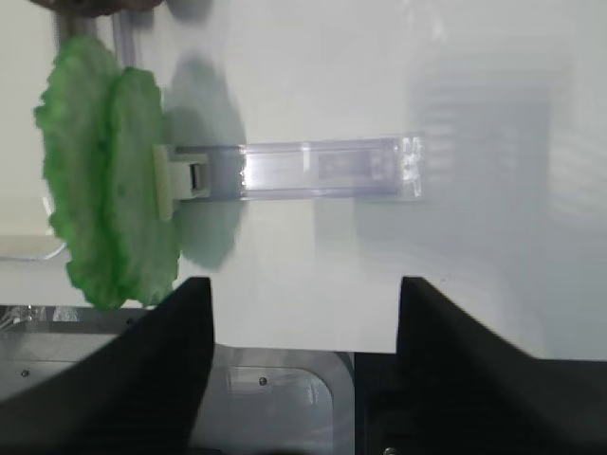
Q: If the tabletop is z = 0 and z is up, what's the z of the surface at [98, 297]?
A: 4.0 in.
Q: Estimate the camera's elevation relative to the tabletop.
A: 10.8 in.
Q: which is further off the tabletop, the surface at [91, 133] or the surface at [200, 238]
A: The surface at [91, 133].
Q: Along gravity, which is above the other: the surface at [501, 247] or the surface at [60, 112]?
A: The surface at [60, 112].
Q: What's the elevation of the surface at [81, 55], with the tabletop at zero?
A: 3.8 in.
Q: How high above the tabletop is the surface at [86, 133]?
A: 4.1 in.
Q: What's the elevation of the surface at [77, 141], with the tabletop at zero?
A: 4.4 in.
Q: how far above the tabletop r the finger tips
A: 6.2 in.
